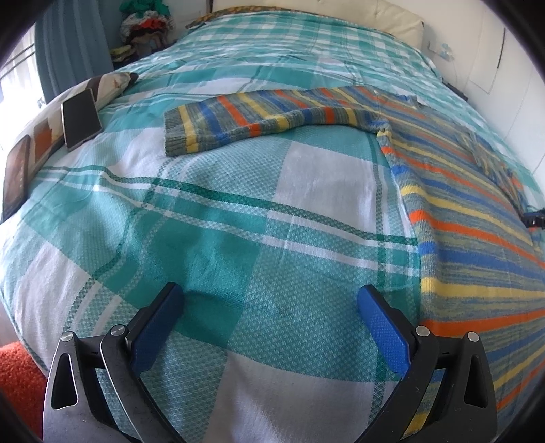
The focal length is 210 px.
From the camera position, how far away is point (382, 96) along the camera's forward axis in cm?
26.6

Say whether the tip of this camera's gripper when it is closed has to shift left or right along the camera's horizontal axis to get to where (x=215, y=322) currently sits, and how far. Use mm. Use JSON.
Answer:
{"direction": "left", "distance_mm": 25}

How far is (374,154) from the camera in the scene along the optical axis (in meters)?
0.17

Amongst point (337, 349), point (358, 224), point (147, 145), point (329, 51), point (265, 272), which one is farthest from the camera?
point (329, 51)

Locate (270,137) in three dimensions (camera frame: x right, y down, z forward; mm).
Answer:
(0, -77, 173)

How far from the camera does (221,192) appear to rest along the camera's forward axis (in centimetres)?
13.7

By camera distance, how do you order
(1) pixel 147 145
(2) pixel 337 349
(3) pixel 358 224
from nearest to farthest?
1. (2) pixel 337 349
2. (3) pixel 358 224
3. (1) pixel 147 145

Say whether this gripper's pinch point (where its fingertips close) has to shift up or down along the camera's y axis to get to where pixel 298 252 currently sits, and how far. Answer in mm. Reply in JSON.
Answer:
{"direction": "up", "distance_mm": 20}

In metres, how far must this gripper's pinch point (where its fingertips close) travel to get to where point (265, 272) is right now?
0.03

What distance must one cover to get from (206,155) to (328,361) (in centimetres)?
16.1

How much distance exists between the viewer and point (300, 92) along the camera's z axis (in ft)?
0.83

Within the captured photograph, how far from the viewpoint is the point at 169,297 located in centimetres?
8.6

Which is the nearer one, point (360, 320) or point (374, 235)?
point (360, 320)

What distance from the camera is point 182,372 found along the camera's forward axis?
72mm

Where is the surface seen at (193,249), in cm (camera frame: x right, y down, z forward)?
(-4.3, 1.3, 11.3)

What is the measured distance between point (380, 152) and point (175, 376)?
0.23 m

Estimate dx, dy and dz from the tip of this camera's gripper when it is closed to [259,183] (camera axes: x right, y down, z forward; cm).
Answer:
(-0.7, -6.4, 1.1)

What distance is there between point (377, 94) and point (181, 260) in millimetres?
372

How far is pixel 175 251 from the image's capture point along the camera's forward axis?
111 mm

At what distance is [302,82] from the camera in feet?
0.91

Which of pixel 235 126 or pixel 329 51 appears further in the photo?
pixel 329 51

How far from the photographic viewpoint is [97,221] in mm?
118

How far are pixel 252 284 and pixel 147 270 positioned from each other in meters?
0.06

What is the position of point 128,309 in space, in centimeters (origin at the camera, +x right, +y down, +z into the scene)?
(-7.2, 4.2, 8.3)

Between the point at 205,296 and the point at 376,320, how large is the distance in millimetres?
83

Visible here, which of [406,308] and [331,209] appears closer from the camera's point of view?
[406,308]

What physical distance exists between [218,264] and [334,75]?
1.266 feet
